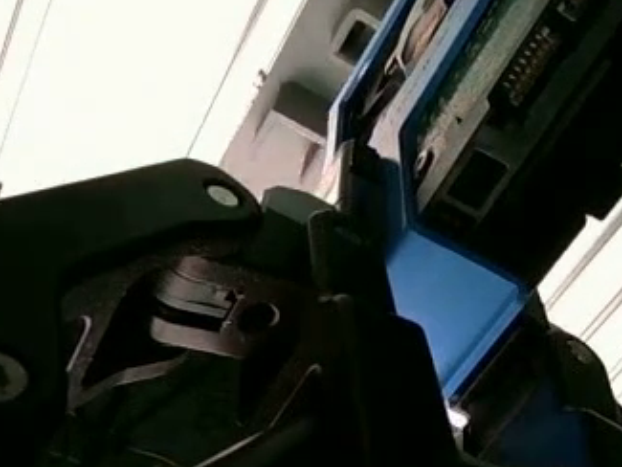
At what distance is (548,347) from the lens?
12.2cm

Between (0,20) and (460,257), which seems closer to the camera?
(460,257)

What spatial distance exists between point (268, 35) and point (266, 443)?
1.258 ft

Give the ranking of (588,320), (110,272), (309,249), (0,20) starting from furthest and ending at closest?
1. (588,320)
2. (0,20)
3. (309,249)
4. (110,272)

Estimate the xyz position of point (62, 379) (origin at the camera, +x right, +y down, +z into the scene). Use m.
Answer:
(-0.023, 0.014, 0.073)

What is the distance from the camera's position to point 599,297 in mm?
505

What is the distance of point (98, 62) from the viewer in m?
0.457

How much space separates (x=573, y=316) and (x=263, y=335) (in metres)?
0.444

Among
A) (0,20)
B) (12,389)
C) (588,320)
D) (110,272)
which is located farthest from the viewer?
(588,320)

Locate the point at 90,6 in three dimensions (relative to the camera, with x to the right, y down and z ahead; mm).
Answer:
(-122, -127, 441)

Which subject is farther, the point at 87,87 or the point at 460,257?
the point at 87,87

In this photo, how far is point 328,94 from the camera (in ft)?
1.472

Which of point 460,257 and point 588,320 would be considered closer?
point 460,257

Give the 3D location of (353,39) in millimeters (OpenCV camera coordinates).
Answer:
(23, -101, 401)

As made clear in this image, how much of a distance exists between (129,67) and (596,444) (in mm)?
408

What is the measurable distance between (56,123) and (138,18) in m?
0.087

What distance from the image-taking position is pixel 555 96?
11.8 cm

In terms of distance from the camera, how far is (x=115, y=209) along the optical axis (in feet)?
0.319

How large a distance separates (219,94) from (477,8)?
0.325 meters

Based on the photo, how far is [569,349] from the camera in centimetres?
12.2

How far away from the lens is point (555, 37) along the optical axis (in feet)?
0.388

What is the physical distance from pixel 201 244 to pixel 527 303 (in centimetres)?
6.0

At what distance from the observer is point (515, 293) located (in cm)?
12.5
